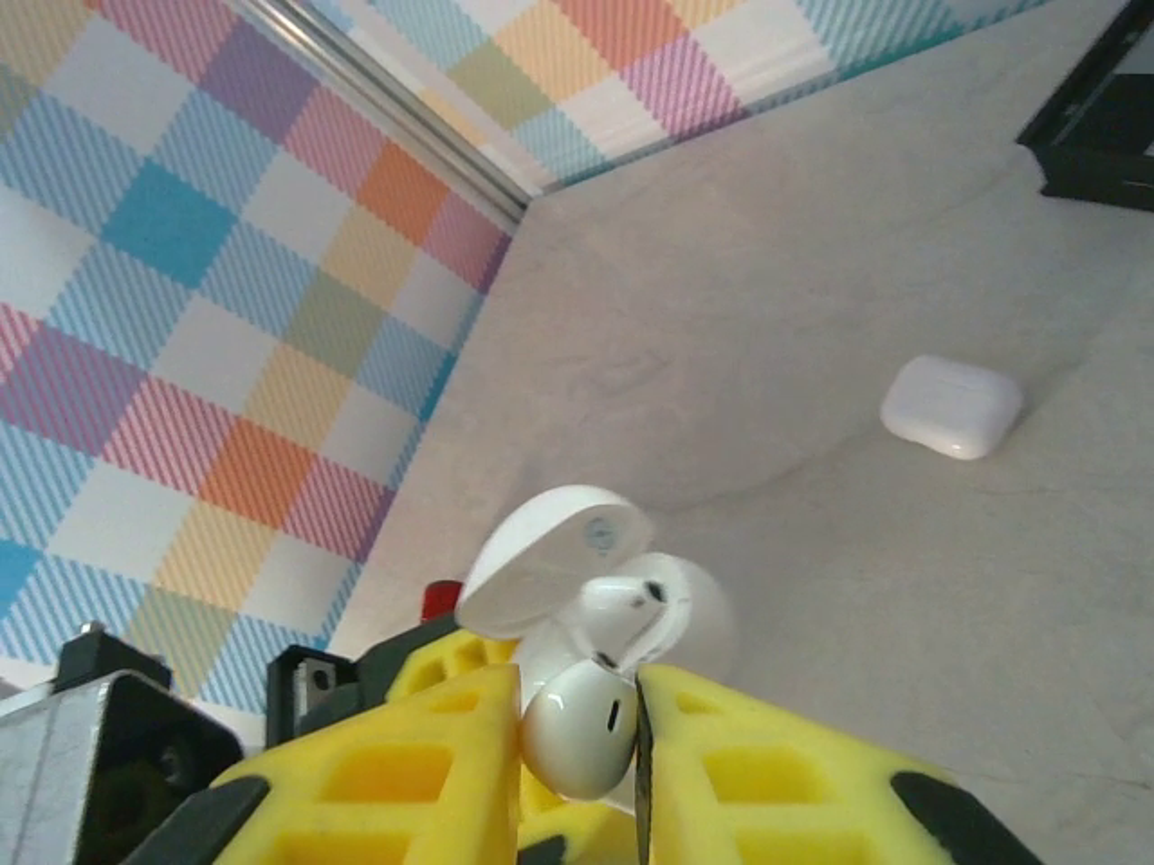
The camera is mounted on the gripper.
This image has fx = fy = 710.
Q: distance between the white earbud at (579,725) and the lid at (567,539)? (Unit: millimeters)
56mm

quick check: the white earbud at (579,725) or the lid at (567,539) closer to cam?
the white earbud

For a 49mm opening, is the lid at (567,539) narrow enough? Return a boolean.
true

